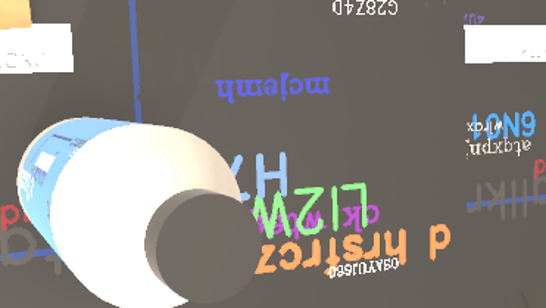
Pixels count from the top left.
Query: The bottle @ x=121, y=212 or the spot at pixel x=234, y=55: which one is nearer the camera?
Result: the bottle @ x=121, y=212
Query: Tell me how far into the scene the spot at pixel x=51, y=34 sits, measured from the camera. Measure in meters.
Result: about 0.391 m
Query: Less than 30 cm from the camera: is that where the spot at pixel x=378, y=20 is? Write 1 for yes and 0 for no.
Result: 0
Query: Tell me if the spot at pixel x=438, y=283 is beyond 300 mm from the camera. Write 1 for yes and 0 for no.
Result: 1
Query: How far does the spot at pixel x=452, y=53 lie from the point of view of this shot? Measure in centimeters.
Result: about 47.8 cm
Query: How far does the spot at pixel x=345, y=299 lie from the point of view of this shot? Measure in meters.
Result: about 0.461 m
